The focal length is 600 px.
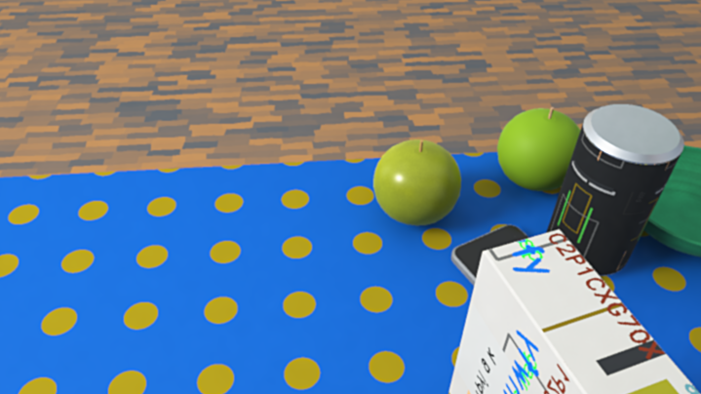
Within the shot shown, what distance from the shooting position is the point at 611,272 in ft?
1.540

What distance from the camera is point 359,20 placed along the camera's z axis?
2145 millimetres

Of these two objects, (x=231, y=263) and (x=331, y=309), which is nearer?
(x=331, y=309)

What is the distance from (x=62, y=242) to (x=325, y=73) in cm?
146.1

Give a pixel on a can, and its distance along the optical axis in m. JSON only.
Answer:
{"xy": [615, 182], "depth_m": 0.409}

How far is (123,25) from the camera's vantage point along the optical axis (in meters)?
2.101

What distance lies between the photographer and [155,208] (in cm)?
52.7

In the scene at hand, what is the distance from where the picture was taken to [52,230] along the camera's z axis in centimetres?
50.6

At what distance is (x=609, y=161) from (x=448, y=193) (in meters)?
0.123

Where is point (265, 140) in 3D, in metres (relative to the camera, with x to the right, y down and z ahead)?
(-0.229, -0.151, 1.635)

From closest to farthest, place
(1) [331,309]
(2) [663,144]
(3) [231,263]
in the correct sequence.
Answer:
(2) [663,144], (1) [331,309], (3) [231,263]

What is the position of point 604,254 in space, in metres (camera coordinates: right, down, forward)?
(0.191, 0.043, 0.452)

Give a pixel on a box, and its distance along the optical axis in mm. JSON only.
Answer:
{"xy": [561, 363], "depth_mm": 220}

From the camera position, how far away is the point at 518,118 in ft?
1.727

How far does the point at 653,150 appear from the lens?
1.299ft

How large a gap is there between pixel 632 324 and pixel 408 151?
272 mm

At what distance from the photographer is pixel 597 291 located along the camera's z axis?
0.243 meters

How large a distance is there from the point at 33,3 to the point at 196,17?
616 mm
